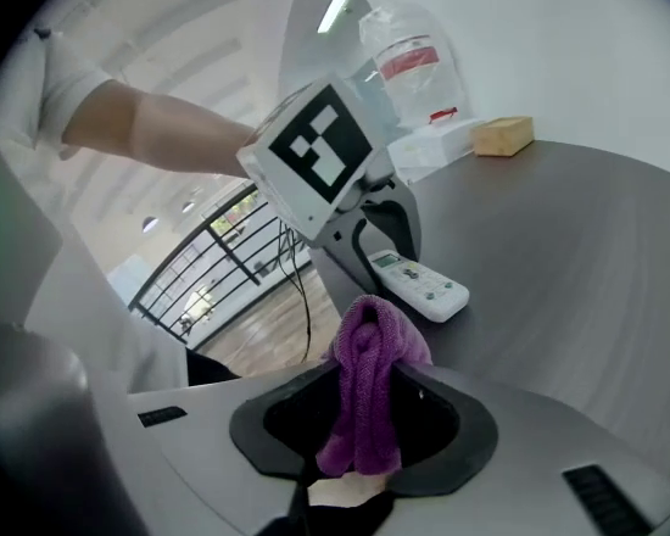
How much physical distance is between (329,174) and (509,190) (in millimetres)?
342

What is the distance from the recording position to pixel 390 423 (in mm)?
79

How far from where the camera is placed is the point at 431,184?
0.38m

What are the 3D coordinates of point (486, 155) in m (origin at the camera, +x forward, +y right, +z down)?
(0.359, 0.413, -0.323)

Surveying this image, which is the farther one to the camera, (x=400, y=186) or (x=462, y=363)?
(x=400, y=186)

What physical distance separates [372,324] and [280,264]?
228.8 cm

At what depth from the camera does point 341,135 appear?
0.292 ft

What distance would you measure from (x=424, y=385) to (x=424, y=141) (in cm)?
66.4

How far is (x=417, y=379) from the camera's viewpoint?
69 mm

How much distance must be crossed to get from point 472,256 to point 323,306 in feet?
4.33

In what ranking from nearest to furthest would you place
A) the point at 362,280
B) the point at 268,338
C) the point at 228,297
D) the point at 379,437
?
the point at 379,437
the point at 362,280
the point at 268,338
the point at 228,297

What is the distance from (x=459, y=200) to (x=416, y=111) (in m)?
0.46

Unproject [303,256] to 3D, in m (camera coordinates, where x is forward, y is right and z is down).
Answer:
(2.213, -0.375, -0.139)

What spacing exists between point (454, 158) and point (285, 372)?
0.67 m

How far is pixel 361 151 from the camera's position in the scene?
3.94 inches

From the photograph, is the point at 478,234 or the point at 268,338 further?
the point at 268,338

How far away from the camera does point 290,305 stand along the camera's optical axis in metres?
1.70

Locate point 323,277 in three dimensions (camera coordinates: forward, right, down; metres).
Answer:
(0.303, -0.019, 0.015)

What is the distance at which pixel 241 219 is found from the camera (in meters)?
2.04

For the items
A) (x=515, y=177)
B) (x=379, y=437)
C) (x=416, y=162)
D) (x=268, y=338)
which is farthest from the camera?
(x=268, y=338)

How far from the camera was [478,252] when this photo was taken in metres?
0.18

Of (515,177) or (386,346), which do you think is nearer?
(386,346)

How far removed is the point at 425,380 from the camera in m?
0.07
